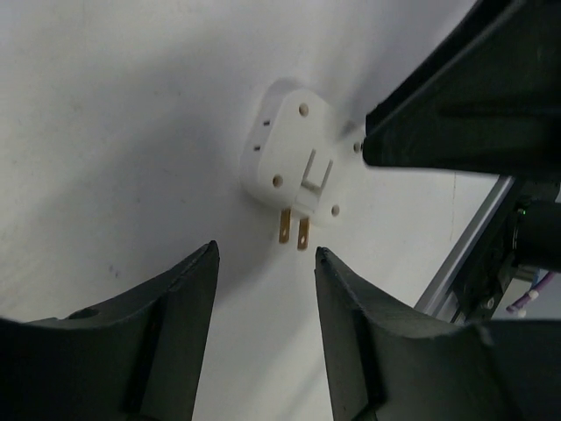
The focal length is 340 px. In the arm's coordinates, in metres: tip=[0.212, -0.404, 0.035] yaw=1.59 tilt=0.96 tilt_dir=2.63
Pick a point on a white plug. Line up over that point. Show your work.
White plug: pixel (302, 157)
Where the gripper would land: (241, 245)
Offset right in the picture ≈ 0.024 m
Offset up in the picture ≈ 0.043 m
Picture right, in the arm's axes = (cos(yaw), sin(yaw)) = (cos(1.59), sin(1.59)) = (-0.019, 1.000)
Picture up, in the arm's axes = (-sin(yaw), cos(yaw)) = (-1.000, -0.019)
Move = offset right × picture right + offset up × picture up = 0.024 × (-0.019, 1.000) + 0.043 × (-1.000, -0.019) = (-0.043, 0.023) m
Target = tip + move = (0.212, -0.404) + (-0.043, 0.023) = (0.169, -0.381) m
Length of the move = √((-0.043)² + 0.023²) = 0.049 m
Lined up before the move (within 0.02 m)? 0.049 ≥ 0.02, so no
